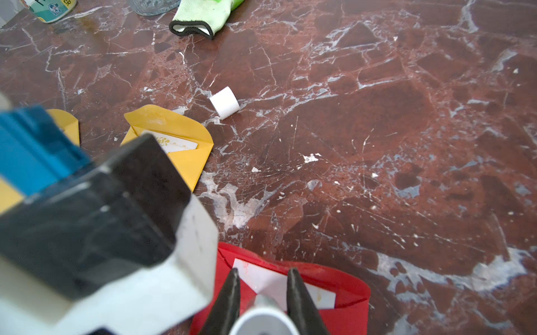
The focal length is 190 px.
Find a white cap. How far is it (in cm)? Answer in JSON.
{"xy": [224, 101], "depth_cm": 18.5}
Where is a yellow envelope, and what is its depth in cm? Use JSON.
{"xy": [153, 117], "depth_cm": 18.5}
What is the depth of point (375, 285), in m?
0.125
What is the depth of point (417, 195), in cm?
14.2
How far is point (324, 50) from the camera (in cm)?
21.8
